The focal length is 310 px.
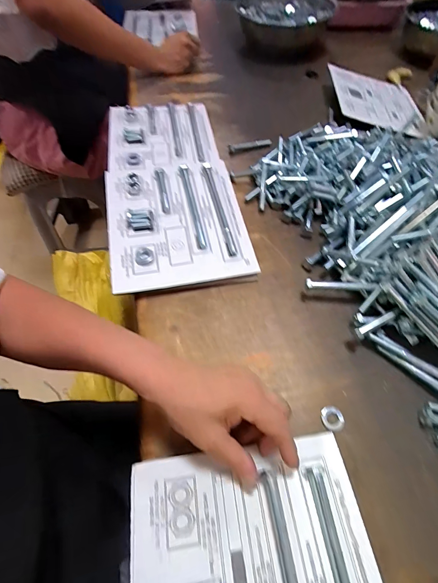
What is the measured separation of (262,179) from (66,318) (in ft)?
1.19

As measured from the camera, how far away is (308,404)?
33.9cm

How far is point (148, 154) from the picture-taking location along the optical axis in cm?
57.0

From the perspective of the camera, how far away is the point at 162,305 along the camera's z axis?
1.296ft

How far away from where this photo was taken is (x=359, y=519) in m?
0.27

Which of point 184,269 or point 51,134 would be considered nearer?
point 184,269

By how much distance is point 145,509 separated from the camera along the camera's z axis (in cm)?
26.4

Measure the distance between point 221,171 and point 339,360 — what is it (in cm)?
34.3

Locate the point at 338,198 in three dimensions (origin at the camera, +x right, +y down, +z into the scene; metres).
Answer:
(0.173, -0.136, 0.449)

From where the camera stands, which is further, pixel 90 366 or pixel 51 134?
pixel 51 134

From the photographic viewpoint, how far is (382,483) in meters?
0.30

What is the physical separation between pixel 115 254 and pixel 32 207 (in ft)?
2.62

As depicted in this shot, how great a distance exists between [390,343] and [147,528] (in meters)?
0.31

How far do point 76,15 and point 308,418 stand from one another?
0.85m

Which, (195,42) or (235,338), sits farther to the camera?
(195,42)

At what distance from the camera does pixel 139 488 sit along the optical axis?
271 millimetres

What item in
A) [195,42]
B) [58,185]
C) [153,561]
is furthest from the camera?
[58,185]

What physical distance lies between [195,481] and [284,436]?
9.2 cm

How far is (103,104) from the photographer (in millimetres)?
808

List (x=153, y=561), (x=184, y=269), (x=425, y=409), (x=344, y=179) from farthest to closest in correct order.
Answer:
(x=344, y=179)
(x=184, y=269)
(x=425, y=409)
(x=153, y=561)

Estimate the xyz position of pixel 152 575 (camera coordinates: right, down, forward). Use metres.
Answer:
(-0.052, 0.221, 0.242)

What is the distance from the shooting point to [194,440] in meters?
0.26

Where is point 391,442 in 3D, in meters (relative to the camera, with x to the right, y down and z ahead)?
(0.177, 0.155, 0.319)
